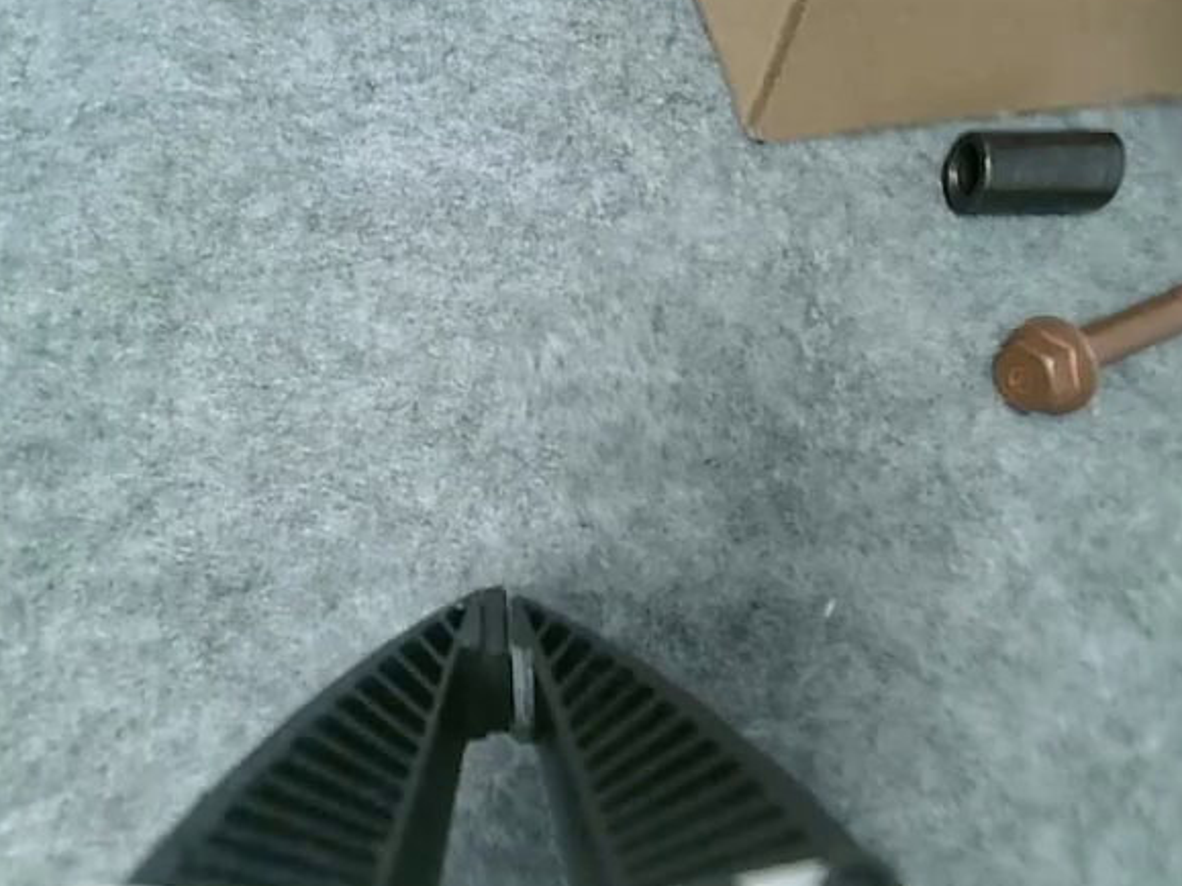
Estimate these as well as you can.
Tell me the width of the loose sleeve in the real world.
0.7 inches.
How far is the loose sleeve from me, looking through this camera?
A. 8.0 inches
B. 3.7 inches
A
